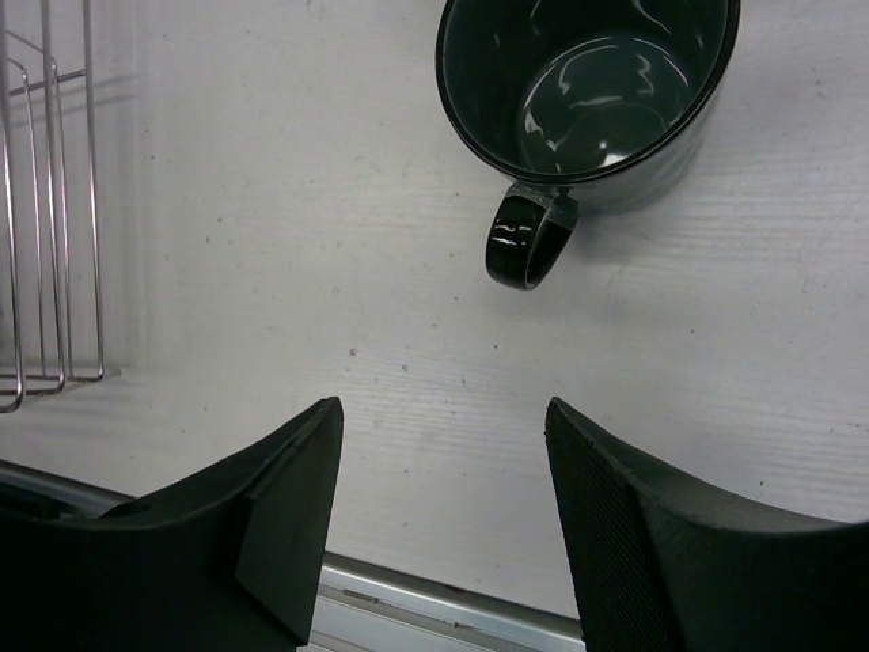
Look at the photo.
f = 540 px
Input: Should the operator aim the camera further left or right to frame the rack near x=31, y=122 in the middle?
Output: left
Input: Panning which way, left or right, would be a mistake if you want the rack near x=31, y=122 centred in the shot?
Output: right
